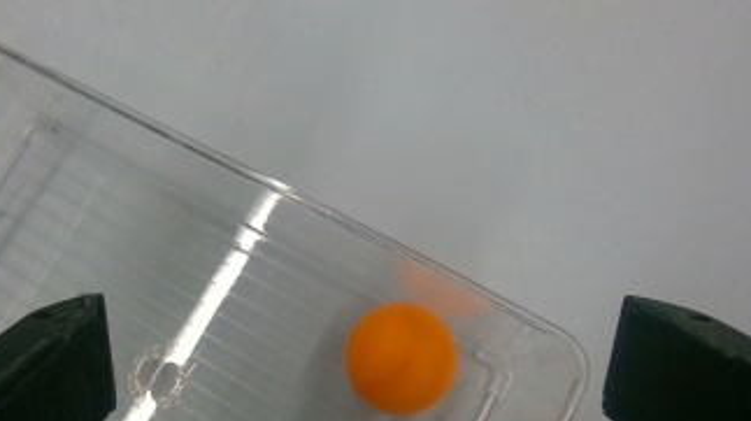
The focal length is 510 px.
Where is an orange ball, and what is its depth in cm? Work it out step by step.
Position in the image: (401, 359)
Endpoints: (399, 303), (399, 412)
Apparent size = 412 - 303 = 109 px
Actual size ≈ 3.8 cm
Depth = focal length · actual size / apparent size = 510 · 3.8 / 109 = 17.8 cm
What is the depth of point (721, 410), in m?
0.069
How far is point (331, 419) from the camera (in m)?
0.211
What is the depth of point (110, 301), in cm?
23.5
